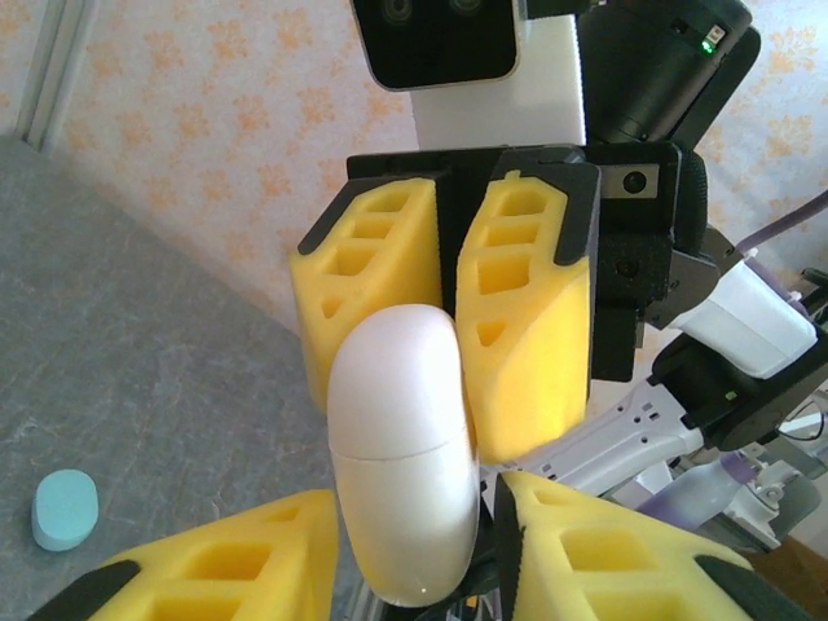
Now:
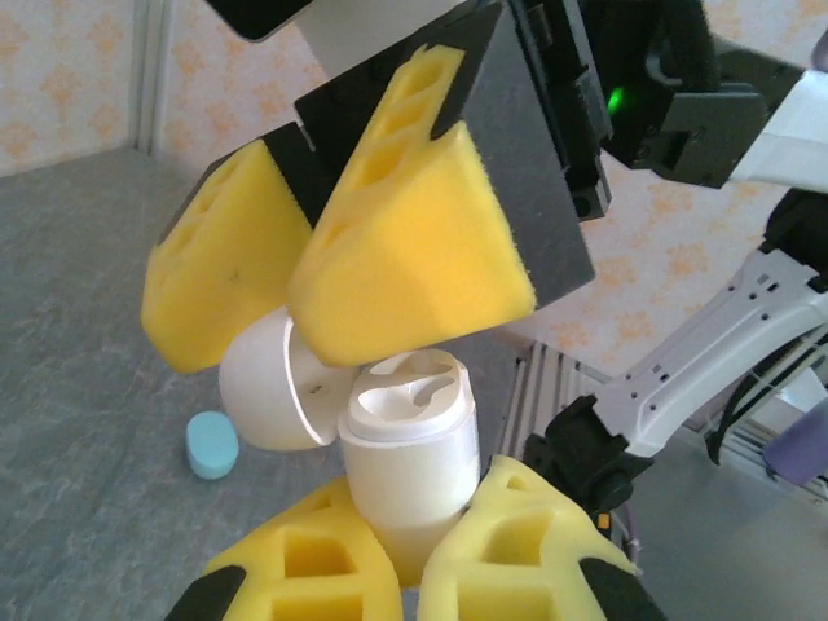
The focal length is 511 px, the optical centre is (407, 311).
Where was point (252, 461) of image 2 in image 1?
[112, 529]
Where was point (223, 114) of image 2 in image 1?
[136, 125]
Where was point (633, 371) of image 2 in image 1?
[517, 465]
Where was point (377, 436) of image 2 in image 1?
moved
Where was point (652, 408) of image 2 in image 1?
hidden
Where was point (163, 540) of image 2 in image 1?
out of view
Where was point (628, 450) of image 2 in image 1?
hidden
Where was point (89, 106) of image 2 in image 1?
out of view
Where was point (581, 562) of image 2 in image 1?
on the gripper
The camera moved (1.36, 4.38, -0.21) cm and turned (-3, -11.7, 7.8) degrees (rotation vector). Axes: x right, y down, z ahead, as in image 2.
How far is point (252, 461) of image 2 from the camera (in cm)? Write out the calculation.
In image 1: (112, 529)
Lens distortion: small
With the camera's turn undone = (112, 529) rotated by (3, 11.7, -7.8) degrees = (268, 509)
Parallax in y = 509 - 461 = 48 px
Pixels from centre = 509 - 311 = 198 px
Depth = (focal length * move down - pixels from centre * move ahead) / parallax = (511 * 4.38 - 198 * (-0.21)) / 48 = (2238.18 - (-41.58)) / 48 = 2279.76 / 48 = 47.5 cm
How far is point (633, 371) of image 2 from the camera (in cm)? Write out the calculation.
In image 1: (517, 465)
Lens distortion: small
With the camera's turn undone = (517, 465) rotated by (3, 11.7, -7.8) degrees = (650, 422)
Parallax in y = 422 - 371 = 51 px
Pixels from centre = 422 - 311 = 111 px
Depth = (focal length * move down - pixels from centre * move ahead) / parallax = (511 * 4.38 - 111 * (-0.21)) / 51 = (2238.18 - (-23.31)) / 51 = 2261.49 / 51 = 44.3 cm
